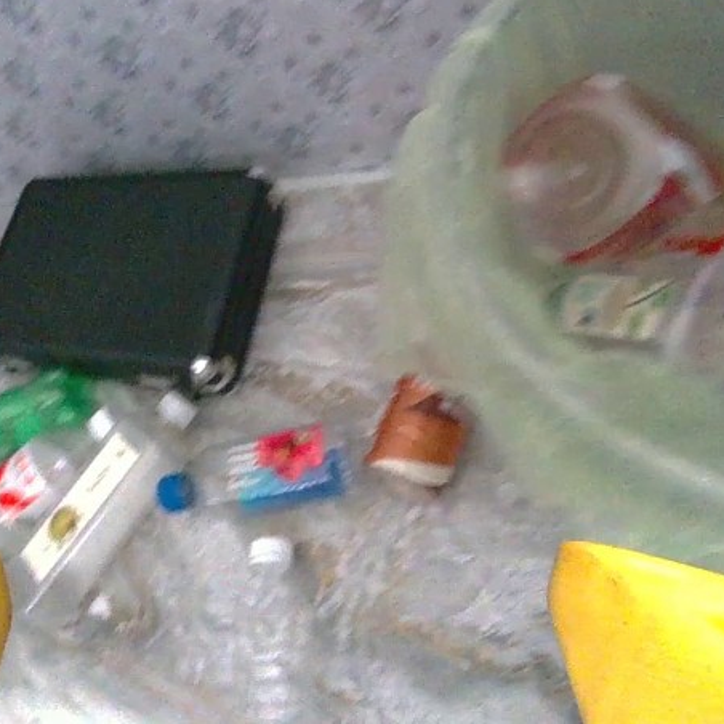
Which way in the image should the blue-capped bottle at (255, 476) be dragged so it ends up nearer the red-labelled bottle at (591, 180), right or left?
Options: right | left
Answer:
right
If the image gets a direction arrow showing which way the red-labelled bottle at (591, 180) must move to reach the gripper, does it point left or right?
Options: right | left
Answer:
left
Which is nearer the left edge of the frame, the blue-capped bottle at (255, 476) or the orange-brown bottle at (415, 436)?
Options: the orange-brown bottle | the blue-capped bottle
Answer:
the blue-capped bottle
